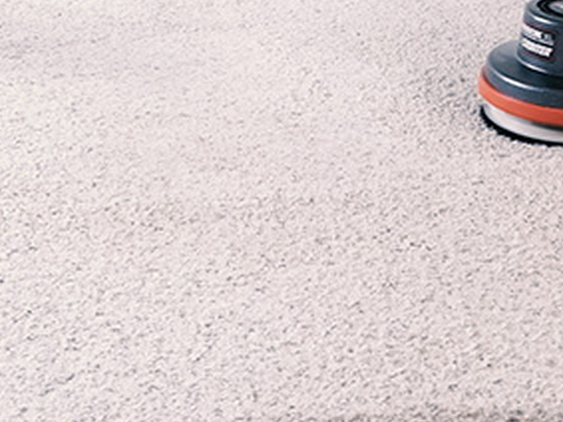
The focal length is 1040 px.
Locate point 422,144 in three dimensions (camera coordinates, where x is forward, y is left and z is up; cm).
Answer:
(136, -18, 9)

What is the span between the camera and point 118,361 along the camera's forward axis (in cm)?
93

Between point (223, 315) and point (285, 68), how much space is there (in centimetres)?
68

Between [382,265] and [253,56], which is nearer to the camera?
[382,265]

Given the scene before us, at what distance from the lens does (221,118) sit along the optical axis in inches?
56.2

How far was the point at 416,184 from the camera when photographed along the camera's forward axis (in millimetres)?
1259

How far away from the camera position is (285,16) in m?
1.83

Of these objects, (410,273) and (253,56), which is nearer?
(410,273)

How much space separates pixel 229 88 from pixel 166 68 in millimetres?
130

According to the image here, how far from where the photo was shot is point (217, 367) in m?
0.93

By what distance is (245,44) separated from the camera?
1.70 metres

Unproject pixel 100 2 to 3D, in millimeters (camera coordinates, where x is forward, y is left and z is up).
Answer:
(1896, 331, 380)

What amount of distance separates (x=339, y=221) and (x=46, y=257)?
32 cm

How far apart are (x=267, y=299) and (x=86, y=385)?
8.3 inches

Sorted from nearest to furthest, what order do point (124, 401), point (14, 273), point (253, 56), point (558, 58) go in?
point (124, 401)
point (14, 273)
point (558, 58)
point (253, 56)

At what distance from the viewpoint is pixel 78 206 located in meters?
1.20

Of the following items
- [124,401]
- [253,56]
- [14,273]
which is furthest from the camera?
[253,56]

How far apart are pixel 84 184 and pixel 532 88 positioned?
1.86ft

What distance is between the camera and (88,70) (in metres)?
1.59

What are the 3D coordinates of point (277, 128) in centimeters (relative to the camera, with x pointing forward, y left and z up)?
(140, 1, 11)

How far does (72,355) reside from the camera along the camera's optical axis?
0.94 m

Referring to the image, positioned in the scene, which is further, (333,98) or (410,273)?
(333,98)

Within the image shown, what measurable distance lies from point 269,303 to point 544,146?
51 centimetres
